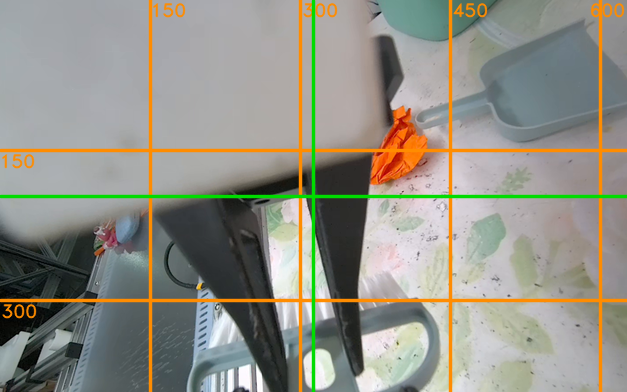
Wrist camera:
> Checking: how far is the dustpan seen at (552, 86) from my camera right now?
The dustpan seen at (552, 86) sits 32.3 centimeters from the camera.
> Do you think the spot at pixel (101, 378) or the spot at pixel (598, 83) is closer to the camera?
In the comparison between the spot at pixel (101, 378) and the spot at pixel (598, 83), the closer to the camera is the spot at pixel (598, 83).
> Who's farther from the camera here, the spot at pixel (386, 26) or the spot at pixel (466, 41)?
Seen from the camera, of the spot at pixel (386, 26) and the spot at pixel (466, 41) the further one is the spot at pixel (386, 26).
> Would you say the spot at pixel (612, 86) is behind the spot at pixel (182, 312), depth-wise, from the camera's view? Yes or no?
no
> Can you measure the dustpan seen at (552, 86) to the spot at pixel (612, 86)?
The actual distance between the dustpan seen at (552, 86) and the spot at pixel (612, 86) is close to 4.8 centimeters.
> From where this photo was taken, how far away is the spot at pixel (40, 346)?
In camera coordinates, the spot at pixel (40, 346) has a depth of 74.2 centimeters.
